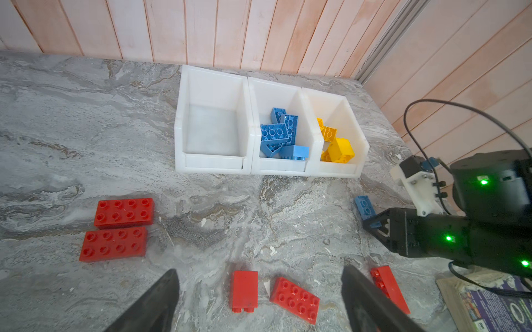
At a constant speed, which of the red lego at pixel [291, 296] or the blue brick at pixel [364, 206] would the camera reach sooner if heading straight for it?
Answer: the red lego
With a left-right mirroring error, which side of the gripper would the red lego at pixel [291, 296] show up on in the camera image, left or right?
Answer: left
Which wording, farther from or closer to, turns 'the blue brick at pixel [364, 206] is ___ the lens than the red lego at pixel [291, 296]' into a correct statement?
Answer: farther from
With x growing to the right, is centre_x minus the blue brick at pixel [364, 206]'s x greater than zero?
Answer: no
If a card slides sideways across the lens and the blue brick at pixel [364, 206] is still visible after the blue lego at pixel [274, 133] is hidden, which side did the card come from, right or left?
Answer: left
